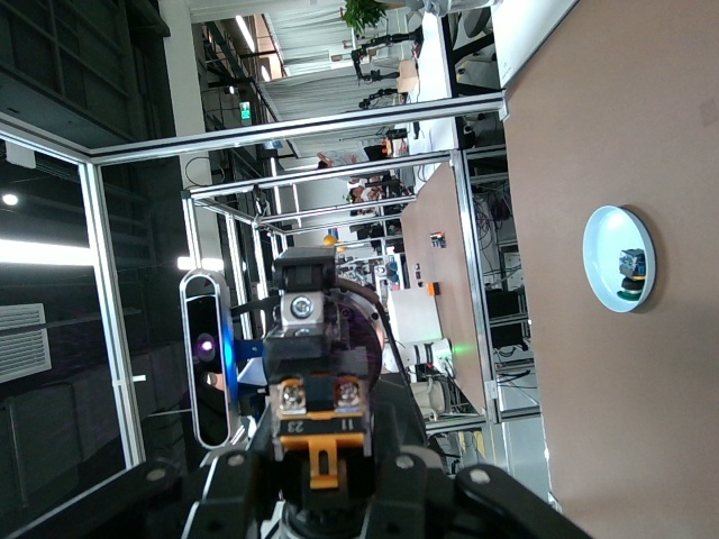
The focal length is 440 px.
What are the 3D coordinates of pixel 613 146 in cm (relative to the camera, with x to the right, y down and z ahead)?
(42.6, -21.2, 73.0)

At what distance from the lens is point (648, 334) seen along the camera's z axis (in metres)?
0.703

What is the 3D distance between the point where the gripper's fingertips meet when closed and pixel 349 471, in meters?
0.040

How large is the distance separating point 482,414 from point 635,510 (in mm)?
1200

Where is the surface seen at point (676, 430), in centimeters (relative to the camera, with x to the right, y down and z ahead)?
(48.6, 24.6, 66.5)

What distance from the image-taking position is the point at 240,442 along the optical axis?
0.955 feet

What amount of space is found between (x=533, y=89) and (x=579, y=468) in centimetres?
90.5

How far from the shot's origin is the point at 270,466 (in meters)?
0.126

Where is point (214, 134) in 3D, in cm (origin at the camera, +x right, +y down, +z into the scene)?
(-41.2, -38.2, 120.4)

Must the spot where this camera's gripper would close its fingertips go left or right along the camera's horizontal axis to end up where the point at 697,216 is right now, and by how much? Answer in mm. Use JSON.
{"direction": "right", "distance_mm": 454}

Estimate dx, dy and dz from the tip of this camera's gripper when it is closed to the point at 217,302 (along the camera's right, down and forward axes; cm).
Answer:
(-8.2, -4.0, 11.4)

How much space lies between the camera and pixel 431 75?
2.100 meters

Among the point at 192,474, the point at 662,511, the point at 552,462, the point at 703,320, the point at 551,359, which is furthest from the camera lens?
the point at 552,462

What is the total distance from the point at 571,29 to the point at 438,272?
184.7 cm

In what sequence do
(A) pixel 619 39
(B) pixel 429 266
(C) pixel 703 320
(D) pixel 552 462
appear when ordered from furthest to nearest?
(B) pixel 429 266, (D) pixel 552 462, (A) pixel 619 39, (C) pixel 703 320

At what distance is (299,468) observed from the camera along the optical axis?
123 millimetres

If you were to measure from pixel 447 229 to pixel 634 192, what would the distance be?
1523mm

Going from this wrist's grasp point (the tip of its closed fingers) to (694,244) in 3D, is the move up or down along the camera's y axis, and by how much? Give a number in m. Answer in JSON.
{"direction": "up", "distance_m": 0.096}

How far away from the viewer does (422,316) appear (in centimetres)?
274.9

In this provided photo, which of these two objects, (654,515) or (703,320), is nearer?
(703,320)

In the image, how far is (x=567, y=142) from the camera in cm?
88.2

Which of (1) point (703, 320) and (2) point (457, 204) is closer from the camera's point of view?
(1) point (703, 320)

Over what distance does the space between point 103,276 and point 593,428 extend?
51.59 inches

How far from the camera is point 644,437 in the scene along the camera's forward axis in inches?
29.55

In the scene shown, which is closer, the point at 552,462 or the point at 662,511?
the point at 662,511

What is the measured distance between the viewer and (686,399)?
2.079ft
